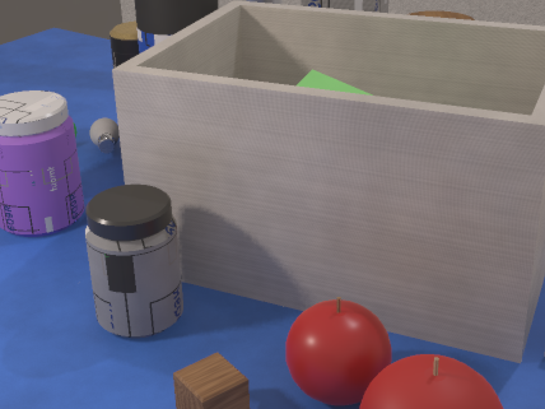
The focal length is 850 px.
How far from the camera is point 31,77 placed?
1099 mm

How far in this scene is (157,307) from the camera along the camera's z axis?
1.929ft

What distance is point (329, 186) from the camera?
0.57 meters

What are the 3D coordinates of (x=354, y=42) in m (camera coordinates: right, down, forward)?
(0.070, -0.138, 0.717)

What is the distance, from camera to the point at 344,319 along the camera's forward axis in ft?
1.69

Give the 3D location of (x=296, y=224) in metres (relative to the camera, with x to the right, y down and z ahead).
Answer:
(0.016, 0.014, 0.595)

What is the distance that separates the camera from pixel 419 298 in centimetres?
58.0

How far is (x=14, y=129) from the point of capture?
678 mm

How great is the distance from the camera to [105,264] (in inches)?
22.41

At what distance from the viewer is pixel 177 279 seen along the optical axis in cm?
59.9

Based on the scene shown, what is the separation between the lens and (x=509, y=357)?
0.57 metres

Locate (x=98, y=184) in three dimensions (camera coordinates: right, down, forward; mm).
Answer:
(-169, -20, 817)
